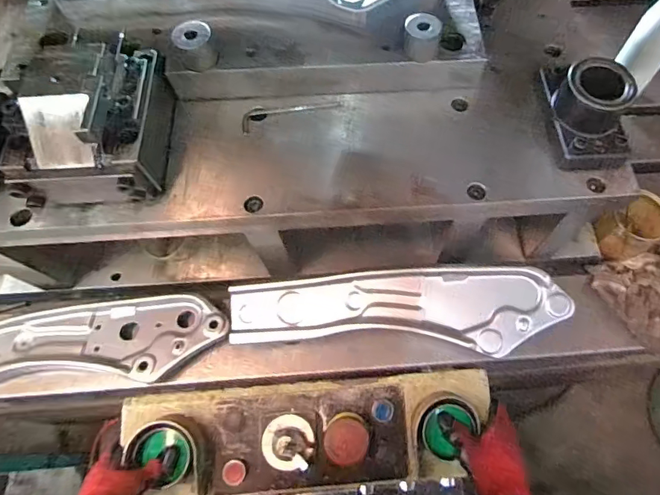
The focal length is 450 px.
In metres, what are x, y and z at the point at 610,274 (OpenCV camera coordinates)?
(0.410, 0.041, 0.624)

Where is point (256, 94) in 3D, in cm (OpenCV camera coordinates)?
(-8.5, -18.0, 52.7)

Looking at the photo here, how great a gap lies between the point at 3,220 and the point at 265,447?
15.98 inches

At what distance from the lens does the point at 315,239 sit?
646 millimetres

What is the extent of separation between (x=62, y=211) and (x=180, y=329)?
0.22 m

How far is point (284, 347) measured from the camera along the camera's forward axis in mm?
649

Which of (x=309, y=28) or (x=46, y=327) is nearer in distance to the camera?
(x=309, y=28)

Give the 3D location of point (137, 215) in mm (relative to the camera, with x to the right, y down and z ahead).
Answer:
(-197, -35, 490)

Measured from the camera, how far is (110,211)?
19.36 inches

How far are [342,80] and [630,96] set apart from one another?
12.42 inches

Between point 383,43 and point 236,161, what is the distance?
221mm

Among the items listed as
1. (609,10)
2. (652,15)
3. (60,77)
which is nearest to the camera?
(60,77)

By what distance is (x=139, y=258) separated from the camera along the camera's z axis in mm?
689

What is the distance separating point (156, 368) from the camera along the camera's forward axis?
24.85 inches

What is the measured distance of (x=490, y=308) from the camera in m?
0.57

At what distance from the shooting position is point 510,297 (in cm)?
56.6

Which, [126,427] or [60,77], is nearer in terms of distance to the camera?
[60,77]

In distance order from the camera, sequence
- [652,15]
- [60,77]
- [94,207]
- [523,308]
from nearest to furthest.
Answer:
[60,77] < [94,207] < [523,308] < [652,15]

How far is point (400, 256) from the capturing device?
25.78 inches

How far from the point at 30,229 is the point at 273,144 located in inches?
10.45

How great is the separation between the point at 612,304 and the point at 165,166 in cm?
62.3

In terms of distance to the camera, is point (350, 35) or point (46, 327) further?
point (46, 327)

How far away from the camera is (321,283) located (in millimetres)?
606
